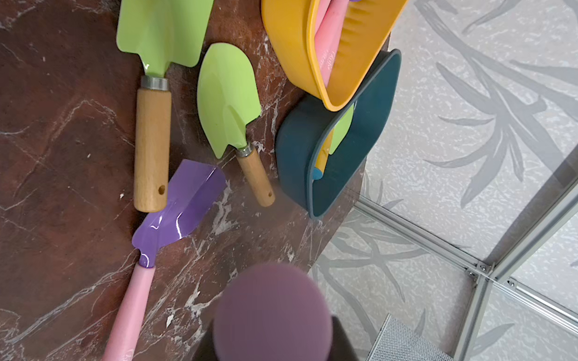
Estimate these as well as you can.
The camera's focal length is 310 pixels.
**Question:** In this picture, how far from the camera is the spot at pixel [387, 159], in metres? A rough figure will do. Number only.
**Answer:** 0.85

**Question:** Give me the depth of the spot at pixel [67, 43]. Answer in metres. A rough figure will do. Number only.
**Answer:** 0.16

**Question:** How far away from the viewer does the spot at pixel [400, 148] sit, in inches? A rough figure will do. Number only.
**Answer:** 31

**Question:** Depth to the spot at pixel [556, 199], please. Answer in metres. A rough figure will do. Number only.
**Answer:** 0.65

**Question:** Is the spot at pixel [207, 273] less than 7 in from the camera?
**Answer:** No

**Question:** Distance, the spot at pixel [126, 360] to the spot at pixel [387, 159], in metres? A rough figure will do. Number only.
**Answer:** 0.72

